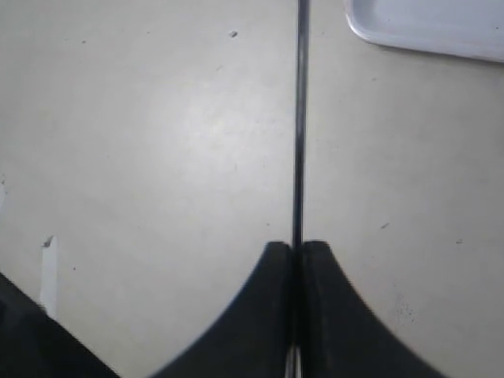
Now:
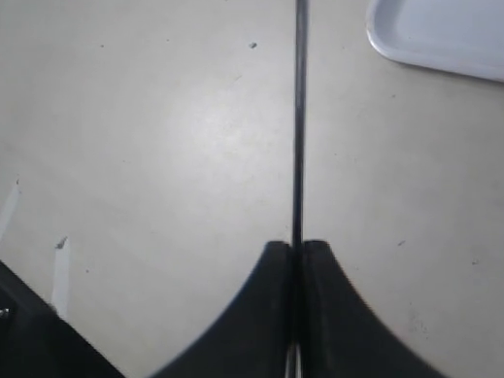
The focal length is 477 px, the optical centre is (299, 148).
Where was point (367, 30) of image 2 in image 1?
[346, 14]
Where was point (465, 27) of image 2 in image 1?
[443, 7]
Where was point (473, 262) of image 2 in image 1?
[457, 242]
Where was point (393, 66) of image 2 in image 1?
[373, 49]
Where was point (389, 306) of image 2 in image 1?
[375, 289]
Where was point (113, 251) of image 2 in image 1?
[99, 247]
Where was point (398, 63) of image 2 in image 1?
[378, 46]
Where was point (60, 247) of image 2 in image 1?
[47, 245]
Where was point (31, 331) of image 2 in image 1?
[20, 331]
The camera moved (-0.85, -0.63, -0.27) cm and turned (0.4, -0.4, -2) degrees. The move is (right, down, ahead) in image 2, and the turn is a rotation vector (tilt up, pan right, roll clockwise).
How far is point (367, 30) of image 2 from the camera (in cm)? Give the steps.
Match in image 1: (346, 14)
Lens distortion: small
Corrected for the turn = (346, 14) rotated by (-0.4, 0.4, 2) degrees = (354, 19)
Disparity in x = 354 - 367 = -13 px
Pixels from centre = 354 - 299 = 55 px
Depth = (focal length · move right - pixels from centre · move ahead) / disparity = (477 · (-0.85) - 55 · (-0.27)) / (-13) = (-405.45 - (-14.85)) / (-13) = -390.6 / (-13) = 30.0 cm
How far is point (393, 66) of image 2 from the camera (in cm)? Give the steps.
Match in image 1: (373, 49)
Lens distortion: small
Corrected for the turn = (373, 49) rotated by (-0.4, 0.4, 2) degrees = (380, 55)
Disparity in x = 380 - 393 = -13 px
Pixels from centre = 380 - 299 = 81 px
Depth = (focal length · move right - pixels from centre · move ahead) / disparity = (477 · (-0.85) - 81 · (-0.27)) / (-13) = (-405.45 - (-21.87)) / (-13) = -383.58 / (-13) = 29.5 cm
